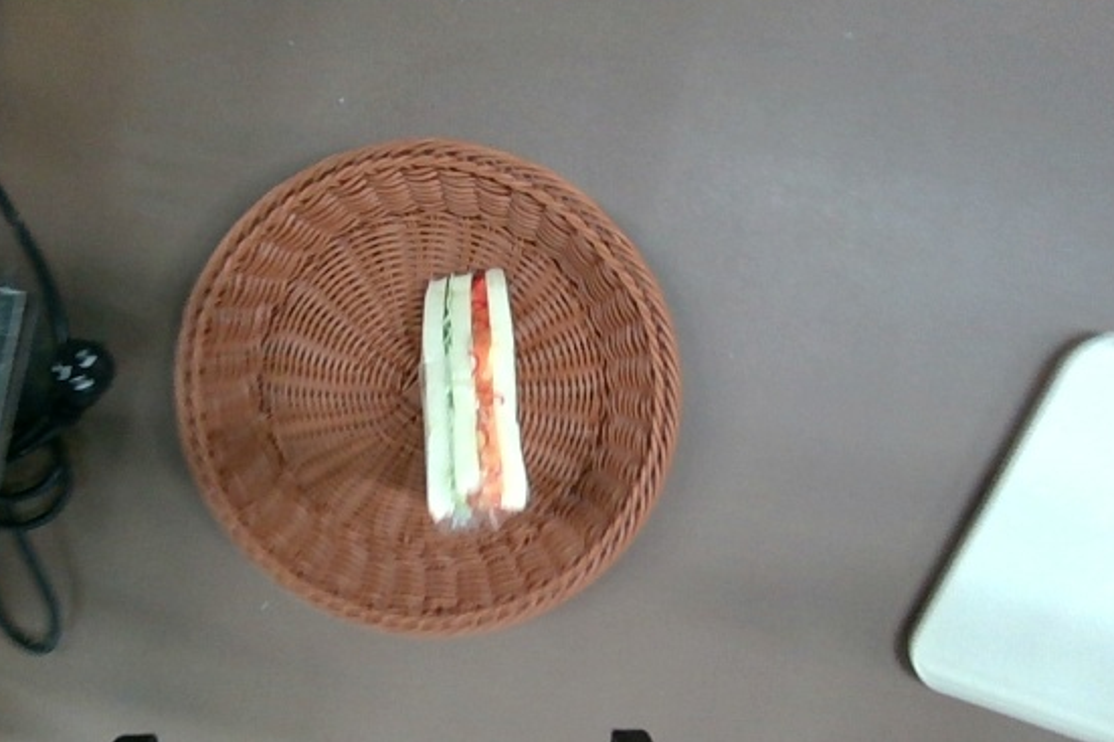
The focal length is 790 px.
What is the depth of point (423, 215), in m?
0.470
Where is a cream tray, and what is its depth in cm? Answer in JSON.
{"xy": [1056, 587], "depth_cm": 53.7}
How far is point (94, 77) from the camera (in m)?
0.461
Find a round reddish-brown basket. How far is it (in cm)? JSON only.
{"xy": [288, 443], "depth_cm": 50.2}
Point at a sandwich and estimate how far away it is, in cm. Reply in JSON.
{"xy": [474, 401], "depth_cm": 41.1}
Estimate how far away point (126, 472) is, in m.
0.520
